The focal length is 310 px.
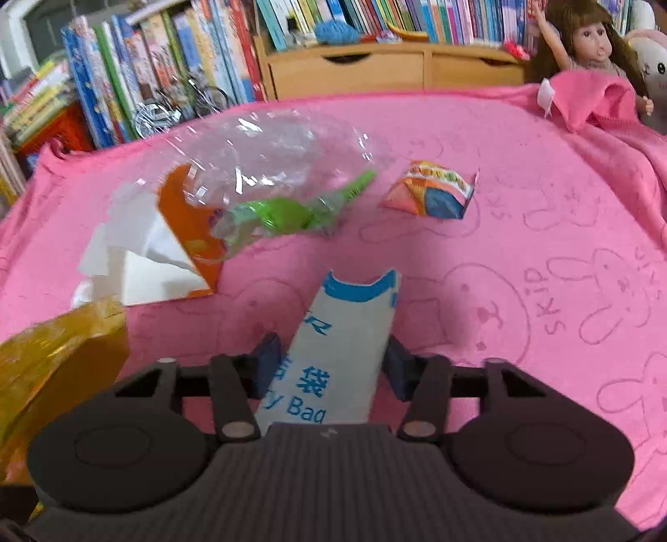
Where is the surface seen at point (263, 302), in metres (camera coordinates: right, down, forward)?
(-0.044, 0.022, 0.195)

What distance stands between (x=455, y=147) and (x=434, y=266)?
0.549 feet

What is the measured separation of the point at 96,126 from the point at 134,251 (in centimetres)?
42.3

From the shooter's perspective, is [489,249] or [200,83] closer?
[489,249]

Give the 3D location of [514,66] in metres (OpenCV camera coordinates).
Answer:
(0.293, -0.323, 0.354)

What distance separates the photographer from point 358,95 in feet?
1.352

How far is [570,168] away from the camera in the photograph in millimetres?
251

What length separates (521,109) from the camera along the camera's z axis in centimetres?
34.9

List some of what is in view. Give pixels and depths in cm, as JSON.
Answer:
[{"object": "green wrapper", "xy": [292, 211], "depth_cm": 18.7}, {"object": "white packet", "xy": [346, 338], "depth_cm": 14.4}, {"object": "snack packet", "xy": [430, 194], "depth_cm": 20.7}]

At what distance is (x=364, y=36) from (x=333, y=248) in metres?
0.386

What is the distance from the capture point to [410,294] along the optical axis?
0.188 meters

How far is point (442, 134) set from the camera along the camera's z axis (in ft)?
1.025

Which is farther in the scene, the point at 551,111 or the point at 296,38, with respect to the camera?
the point at 296,38

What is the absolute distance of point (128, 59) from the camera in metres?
0.354

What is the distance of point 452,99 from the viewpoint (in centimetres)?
38.1

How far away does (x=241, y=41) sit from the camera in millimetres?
369

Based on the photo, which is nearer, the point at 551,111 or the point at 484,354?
the point at 484,354
